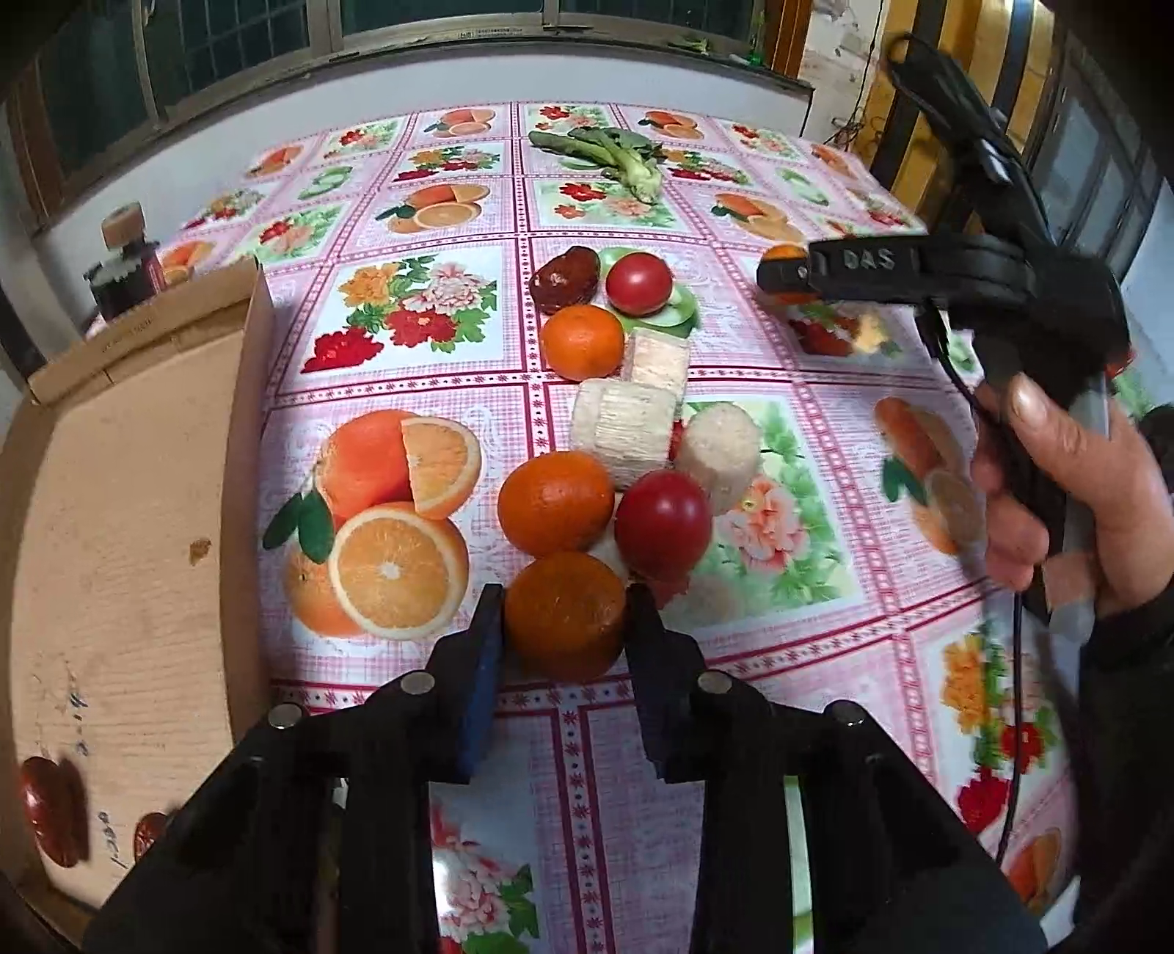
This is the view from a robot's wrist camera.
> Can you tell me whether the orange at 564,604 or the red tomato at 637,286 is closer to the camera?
The orange is nearer the lens.
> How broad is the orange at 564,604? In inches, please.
1.1 in wide.
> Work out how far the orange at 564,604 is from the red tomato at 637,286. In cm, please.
Roughly 14.9 cm in a straight line.
